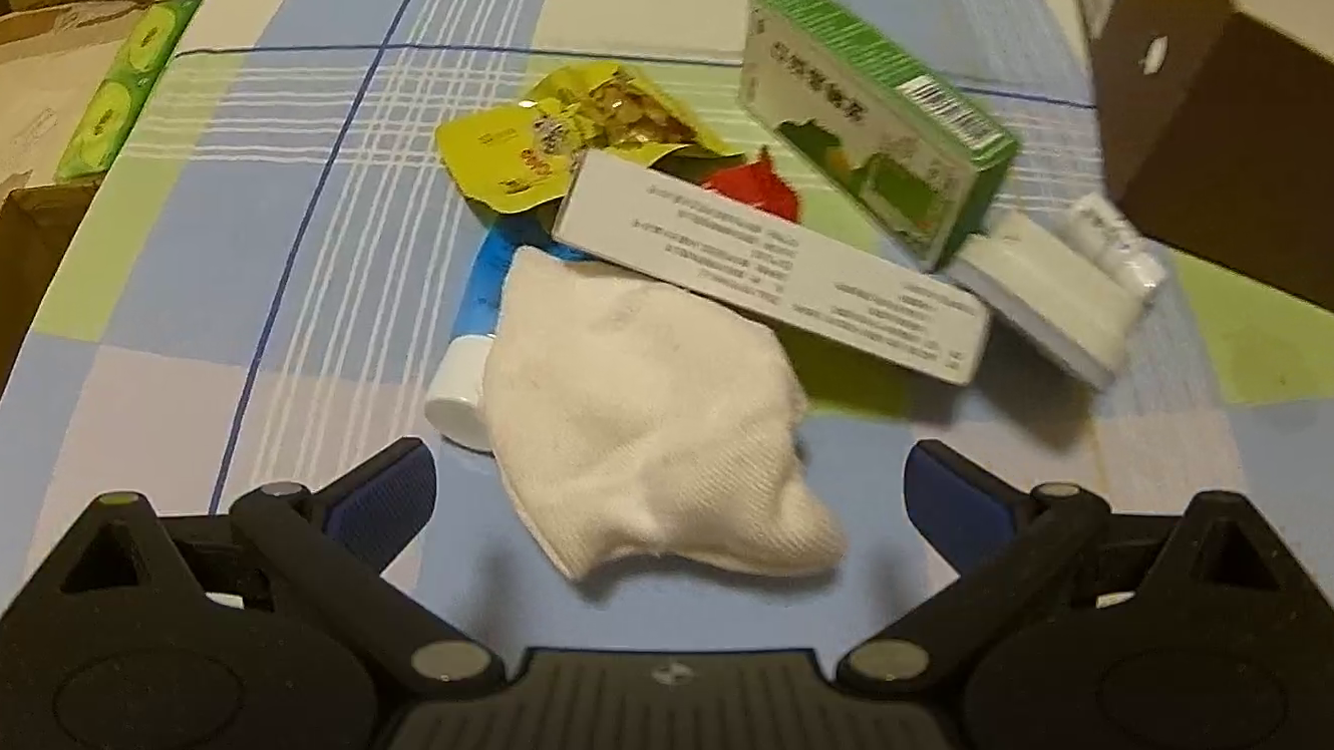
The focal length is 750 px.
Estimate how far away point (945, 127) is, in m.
0.237
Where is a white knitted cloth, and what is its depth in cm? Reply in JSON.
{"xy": [644, 412], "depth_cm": 17.8}
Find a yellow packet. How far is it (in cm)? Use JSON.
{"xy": [511, 153], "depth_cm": 27.5}
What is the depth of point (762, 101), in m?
0.304
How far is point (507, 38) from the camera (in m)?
0.333
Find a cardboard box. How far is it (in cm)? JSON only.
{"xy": [672, 231], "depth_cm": 19.7}
